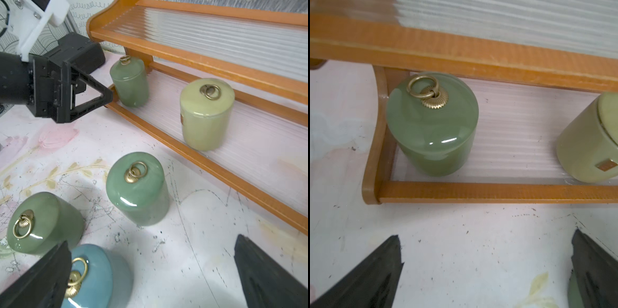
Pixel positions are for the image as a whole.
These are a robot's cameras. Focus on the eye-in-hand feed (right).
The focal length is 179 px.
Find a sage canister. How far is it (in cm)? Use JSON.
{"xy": [429, 132], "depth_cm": 13.6}
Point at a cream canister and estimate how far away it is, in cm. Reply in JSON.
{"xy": [603, 143], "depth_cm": 16.9}
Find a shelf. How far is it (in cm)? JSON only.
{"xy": [485, 61], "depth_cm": 8.7}
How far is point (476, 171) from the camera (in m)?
0.223
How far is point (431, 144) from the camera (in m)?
0.137
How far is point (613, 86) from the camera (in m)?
0.102
